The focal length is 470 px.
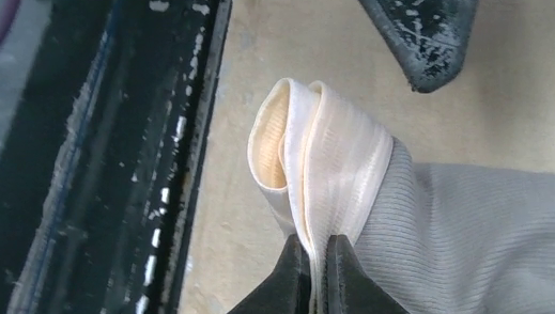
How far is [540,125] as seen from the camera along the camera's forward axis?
0.18 meters

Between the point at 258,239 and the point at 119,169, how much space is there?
0.282 ft

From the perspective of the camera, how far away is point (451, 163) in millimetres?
174

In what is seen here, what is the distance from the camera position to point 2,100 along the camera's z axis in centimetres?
29.0

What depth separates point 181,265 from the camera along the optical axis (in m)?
0.21

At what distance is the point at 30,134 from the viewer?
0.27m

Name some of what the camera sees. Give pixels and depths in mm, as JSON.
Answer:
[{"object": "grey ribbed cloth", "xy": [548, 253], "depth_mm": 143}]

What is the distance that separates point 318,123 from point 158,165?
0.12 meters

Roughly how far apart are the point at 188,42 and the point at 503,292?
201 millimetres

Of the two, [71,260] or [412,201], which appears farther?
[71,260]

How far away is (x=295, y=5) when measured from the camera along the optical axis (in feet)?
0.82

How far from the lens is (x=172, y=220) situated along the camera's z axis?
22.1cm

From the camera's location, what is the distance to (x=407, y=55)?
0.12 metres

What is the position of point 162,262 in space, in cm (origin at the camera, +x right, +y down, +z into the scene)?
(-5.2, 4.8, 21.3)

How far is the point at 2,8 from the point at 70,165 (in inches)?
5.77

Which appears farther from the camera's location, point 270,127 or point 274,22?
point 274,22

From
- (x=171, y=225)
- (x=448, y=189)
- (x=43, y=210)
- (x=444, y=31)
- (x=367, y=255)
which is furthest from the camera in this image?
(x=43, y=210)

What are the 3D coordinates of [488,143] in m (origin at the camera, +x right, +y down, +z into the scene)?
(0.086, -0.006, 0.182)
